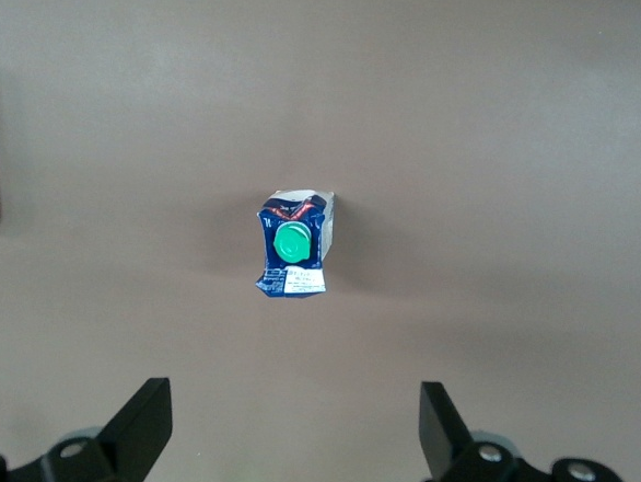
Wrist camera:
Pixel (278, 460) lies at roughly 639 millimeters from the camera.
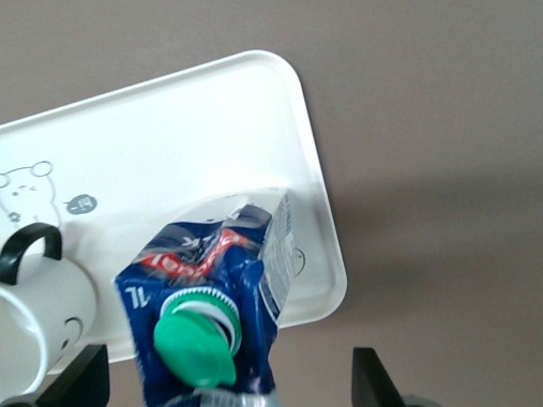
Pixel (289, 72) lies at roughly 315 millimeters from the camera.
